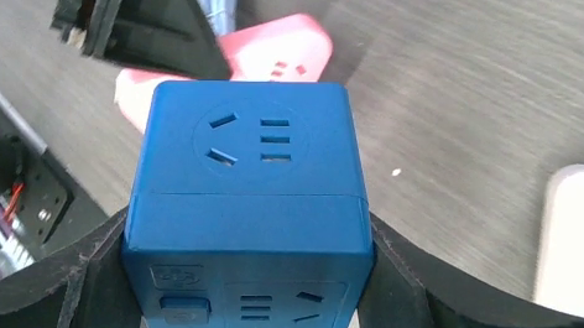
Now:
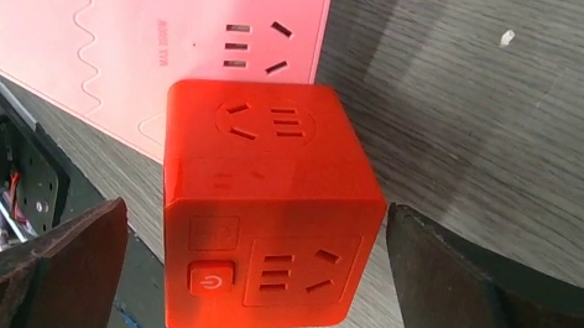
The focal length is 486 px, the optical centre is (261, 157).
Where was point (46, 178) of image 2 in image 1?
[53, 193]
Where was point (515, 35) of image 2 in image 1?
[402, 172]
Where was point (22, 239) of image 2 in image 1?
[2, 238]
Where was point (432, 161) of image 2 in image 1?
hidden
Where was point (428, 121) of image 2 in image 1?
hidden
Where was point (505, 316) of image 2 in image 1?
on the gripper
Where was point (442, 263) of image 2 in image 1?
on the gripper
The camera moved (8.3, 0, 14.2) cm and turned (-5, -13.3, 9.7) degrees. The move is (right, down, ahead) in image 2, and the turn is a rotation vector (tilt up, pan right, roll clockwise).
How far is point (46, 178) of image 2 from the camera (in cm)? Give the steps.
Match in image 1: (53, 193)
Lens distortion: small
With the camera's turn undone = (53, 193) rotated by (5, 13.3, -9.7) degrees = (181, 173)
Parallax in x = 181 - 46 = 135 px
Pixels from centre = 181 - 261 = -80 px
Depth = (focal length * move right - pixels from centre * move ahead) / parallax = (486 * 8.3 - (-80) * 14.2) / 135 = (4033.8 - (-1136)) / 135 = 5169.8 / 135 = 38.3 cm
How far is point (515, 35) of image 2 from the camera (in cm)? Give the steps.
Match in image 1: (402, 172)
Lens distortion: small
With the camera's turn undone = (402, 172) rotated by (5, 13.3, -9.7) degrees = (533, 92)
Parallax in y = 92 - 35 = 57 px
Pixels from centre = 92 - 157 = -65 px
Depth = (focal length * move down - pixels from centre * move ahead) / parallax = (486 * 0 - (-65) * 14.2) / 57 = (0 - (-923)) / 57 = 923 / 57 = 16.2 cm
